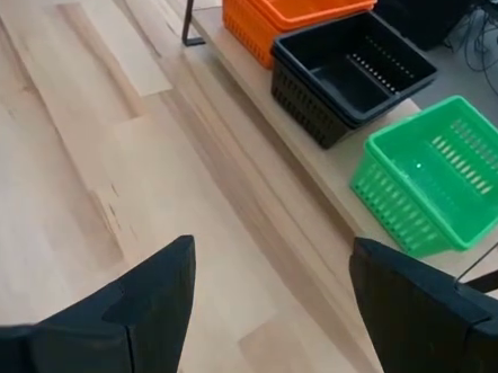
In the end effector's frame, what displacement reaches the black basket located at (354, 70) (inches)? A rough figure will do.
Right 5 in, up 1 in, forward 14 in.
What is the fingertip distance to the green basket located at (444, 177) (inches)? A rough figure will do.
14 in.
